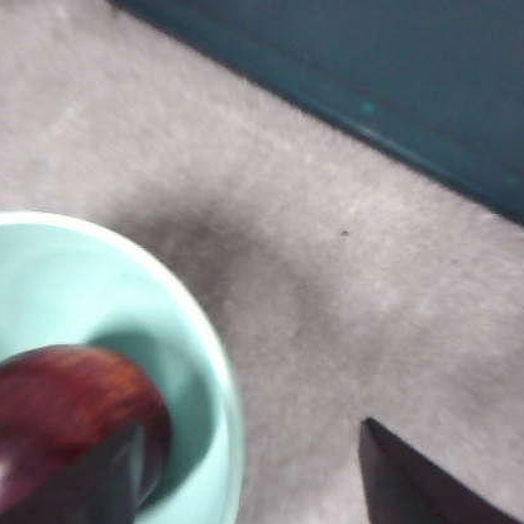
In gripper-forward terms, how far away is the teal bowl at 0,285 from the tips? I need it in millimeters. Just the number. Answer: 64
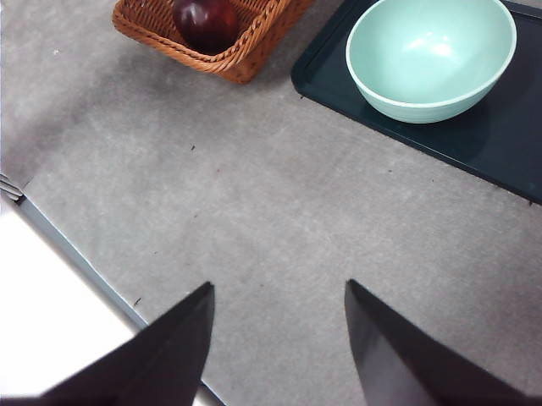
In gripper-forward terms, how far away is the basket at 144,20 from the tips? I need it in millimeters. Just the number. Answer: 388
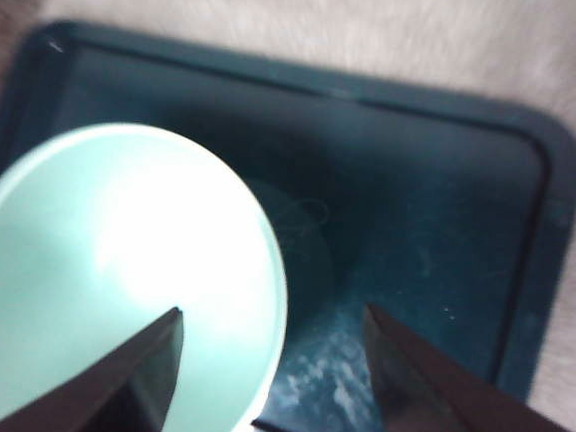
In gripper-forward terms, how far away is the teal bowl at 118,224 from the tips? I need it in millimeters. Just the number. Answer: 85
